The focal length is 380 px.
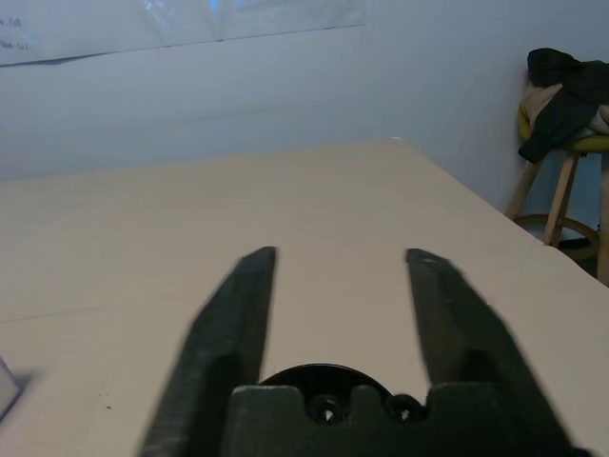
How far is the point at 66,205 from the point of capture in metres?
0.802

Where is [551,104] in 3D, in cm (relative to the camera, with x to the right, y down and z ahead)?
(79.7, -38.7, 118.0)

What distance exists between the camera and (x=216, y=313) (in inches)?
3.44

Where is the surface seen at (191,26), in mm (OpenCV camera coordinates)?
(-354, -654, 1218)

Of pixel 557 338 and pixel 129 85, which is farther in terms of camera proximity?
pixel 129 85

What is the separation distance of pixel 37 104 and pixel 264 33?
0.825m

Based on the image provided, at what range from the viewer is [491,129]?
1.489 m

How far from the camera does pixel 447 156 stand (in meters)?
1.532

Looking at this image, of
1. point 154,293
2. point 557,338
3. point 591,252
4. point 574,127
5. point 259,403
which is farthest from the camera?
point 591,252

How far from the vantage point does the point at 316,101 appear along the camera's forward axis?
1.373m

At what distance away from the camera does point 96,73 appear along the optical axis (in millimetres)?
1262

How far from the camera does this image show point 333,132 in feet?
4.705

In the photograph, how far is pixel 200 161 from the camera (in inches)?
39.67

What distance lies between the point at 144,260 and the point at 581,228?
5.722 feet

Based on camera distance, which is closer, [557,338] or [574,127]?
[557,338]

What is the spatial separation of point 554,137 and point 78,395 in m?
1.360

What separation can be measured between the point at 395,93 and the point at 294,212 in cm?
94.1

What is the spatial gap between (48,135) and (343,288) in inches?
54.44

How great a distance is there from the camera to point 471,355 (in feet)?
0.257

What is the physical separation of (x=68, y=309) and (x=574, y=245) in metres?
1.927

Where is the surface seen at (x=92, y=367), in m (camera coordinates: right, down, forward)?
(-0.207, 0.141, 0.371)

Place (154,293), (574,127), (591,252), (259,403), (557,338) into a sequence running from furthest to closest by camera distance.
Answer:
1. (591,252)
2. (574,127)
3. (154,293)
4. (557,338)
5. (259,403)

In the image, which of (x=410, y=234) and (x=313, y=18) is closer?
(x=410, y=234)
